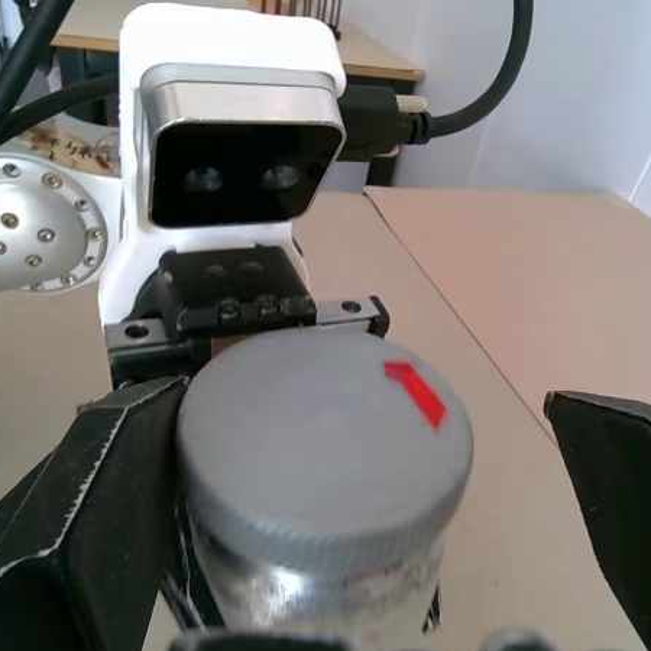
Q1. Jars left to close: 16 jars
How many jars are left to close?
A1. 16 jars

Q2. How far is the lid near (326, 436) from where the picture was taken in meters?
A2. The lid near (326, 436) sits 0.089 m from the camera.

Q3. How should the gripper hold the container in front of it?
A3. Grip it gently but firmly around the sides and keep it upright.

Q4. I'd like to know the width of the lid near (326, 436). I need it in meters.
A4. The real width of the lid near (326, 436) is roughly 0.046 m.

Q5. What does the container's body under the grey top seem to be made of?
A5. Clear glass or plastic

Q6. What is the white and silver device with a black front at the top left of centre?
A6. A camera on a robot arm

